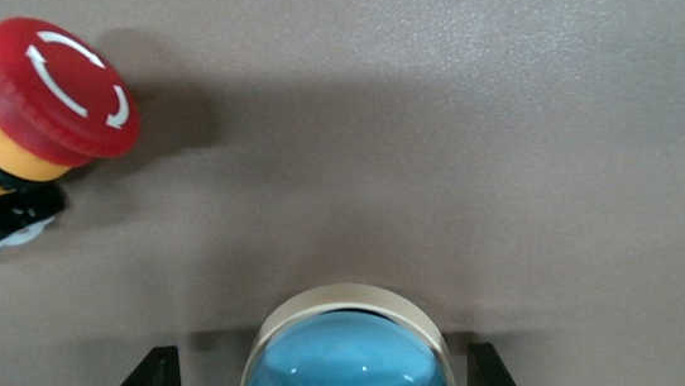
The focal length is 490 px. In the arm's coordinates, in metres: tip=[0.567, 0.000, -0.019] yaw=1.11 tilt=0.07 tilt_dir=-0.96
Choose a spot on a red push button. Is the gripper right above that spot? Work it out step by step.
Red push button: pixel (51, 91)
Spot straight below the gripper: (323, 353)
Error right in the image ≈ -0.056 m
Error up in the image ≈ 0.088 m
Image right, in the arm's axes = (cos(yaw), sin(yaw)) = (cos(1.11), sin(1.11)) = (0.445, 0.896)
Image up, in the arm's axes = (-sin(yaw), cos(yaw)) = (-0.896, 0.445)
Move = error right · image right + error up · image up = -0.056 · (0.445, 0.896) + 0.088 · (-0.896, 0.445) = (-0.104, -0.011) m
Goal = tip + move = (0.567, 0.000) + (-0.104, -0.011) = (0.463, -0.011) m
Length of the move = √((-0.104)² + (-0.011)²) = 0.105 m
Lined up (within 0.02 m)? 0.105 ≥ 0.02, so no
